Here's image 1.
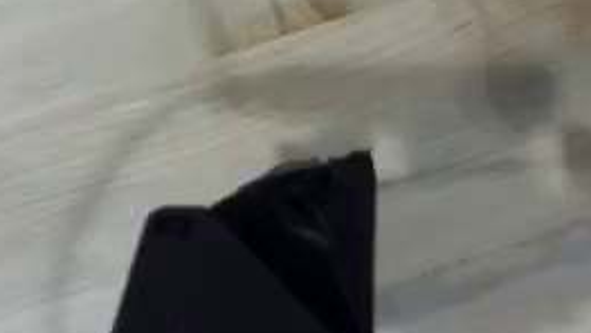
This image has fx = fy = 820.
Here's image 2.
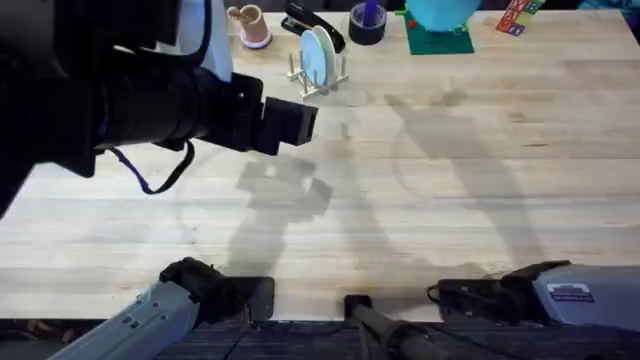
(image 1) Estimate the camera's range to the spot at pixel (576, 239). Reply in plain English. Along the camera's viewing axis, the spot at pixel (576, 239) is 41.5 centimetres out.
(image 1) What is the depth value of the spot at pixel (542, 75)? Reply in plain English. The scene depth at the spot at pixel (542, 75) is 41.3 centimetres.
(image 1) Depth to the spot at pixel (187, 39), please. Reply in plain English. Measured from the camera, the spot at pixel (187, 39) is 42.3 centimetres away.
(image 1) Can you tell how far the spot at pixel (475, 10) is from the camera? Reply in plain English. The scene depth at the spot at pixel (475, 10) is 41.4 centimetres.
